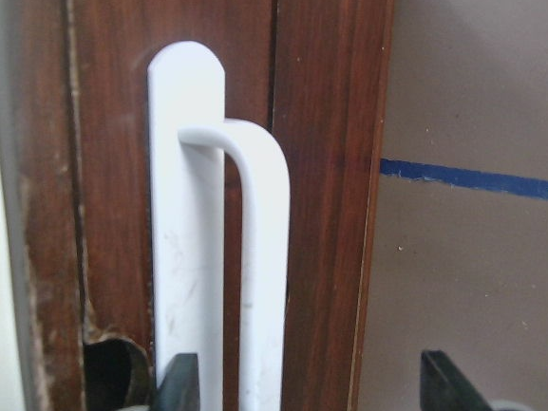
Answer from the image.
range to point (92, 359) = 12.1 cm
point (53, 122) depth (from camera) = 10.1 cm
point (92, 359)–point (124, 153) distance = 5.7 cm
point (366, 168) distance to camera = 24.6 cm
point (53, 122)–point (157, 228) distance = 4.0 cm
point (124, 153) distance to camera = 11.7 cm
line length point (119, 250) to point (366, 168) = 16.0 cm
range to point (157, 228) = 12.6 cm
